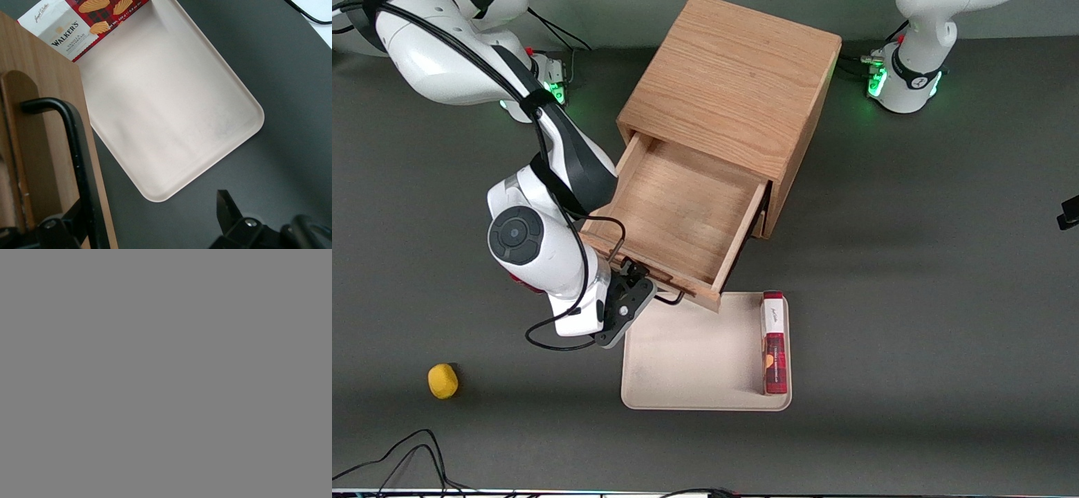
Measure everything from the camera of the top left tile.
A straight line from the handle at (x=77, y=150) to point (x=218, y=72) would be 31.3 cm long.
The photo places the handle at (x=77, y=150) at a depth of 11.7 cm.
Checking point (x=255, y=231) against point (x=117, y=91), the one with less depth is point (x=255, y=231).
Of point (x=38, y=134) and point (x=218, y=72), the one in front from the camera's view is point (x=38, y=134).
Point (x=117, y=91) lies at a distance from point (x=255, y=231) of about 34.3 cm.
